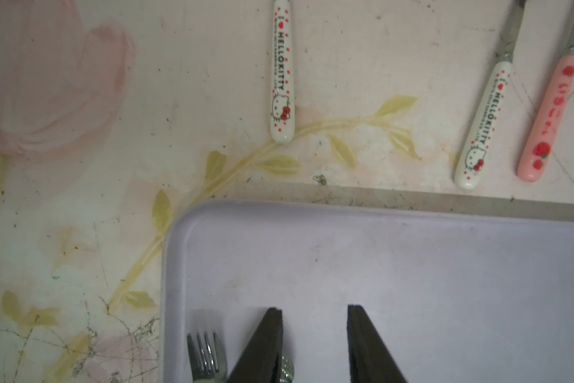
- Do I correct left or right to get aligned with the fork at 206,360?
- Left
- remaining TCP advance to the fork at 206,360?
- 0.035 meters
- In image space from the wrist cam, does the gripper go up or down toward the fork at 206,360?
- Down
